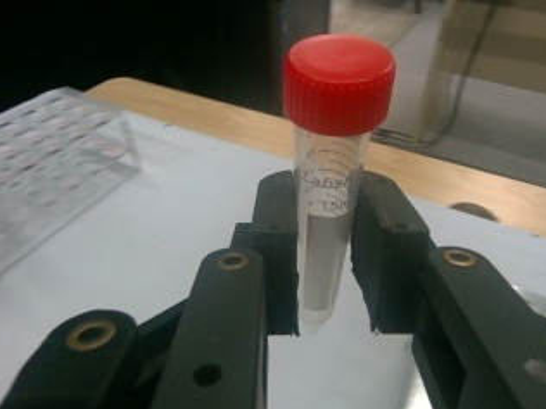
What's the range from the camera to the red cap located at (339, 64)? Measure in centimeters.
6 centimeters

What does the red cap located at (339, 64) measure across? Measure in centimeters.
2 centimeters

